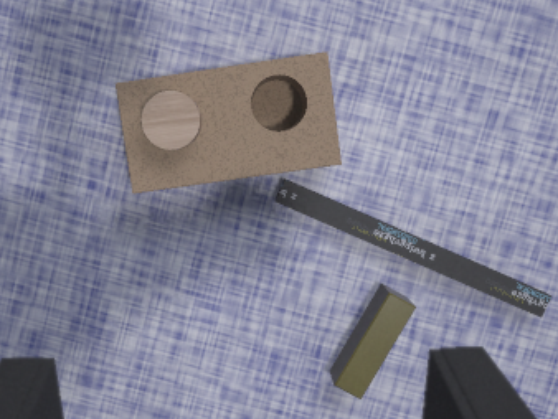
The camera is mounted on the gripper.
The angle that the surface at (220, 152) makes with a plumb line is 90 degrees.
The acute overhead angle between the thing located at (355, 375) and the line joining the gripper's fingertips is 60 degrees.
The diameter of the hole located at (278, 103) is 26 mm.
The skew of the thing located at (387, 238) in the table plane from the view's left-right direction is 24 degrees.
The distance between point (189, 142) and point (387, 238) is 114 mm.
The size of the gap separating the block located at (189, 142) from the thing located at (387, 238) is 5 mm.
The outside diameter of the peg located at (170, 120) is 26 mm.
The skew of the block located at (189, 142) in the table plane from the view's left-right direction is 8 degrees.
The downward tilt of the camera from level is 83 degrees.
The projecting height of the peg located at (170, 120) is 13 mm.
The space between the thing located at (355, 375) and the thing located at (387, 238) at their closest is 18 mm.
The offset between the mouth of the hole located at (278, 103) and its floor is 29 mm.
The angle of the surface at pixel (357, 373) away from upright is 90 degrees.
